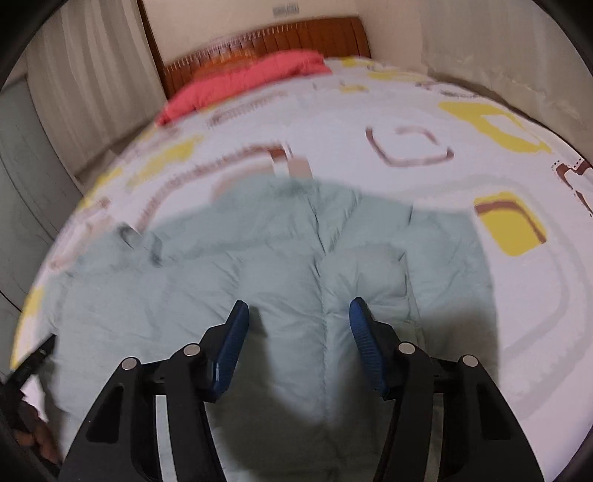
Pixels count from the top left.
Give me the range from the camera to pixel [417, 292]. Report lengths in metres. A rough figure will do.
It's roughly 0.12 metres from the lens.
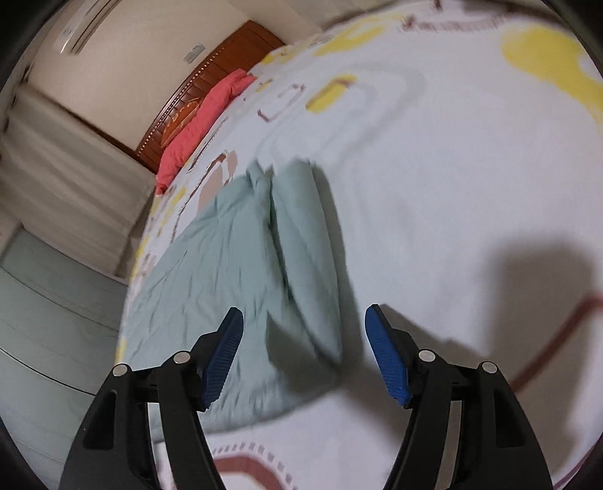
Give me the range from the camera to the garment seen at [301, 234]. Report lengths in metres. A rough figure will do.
It's roughly 0.16 metres from the lens.
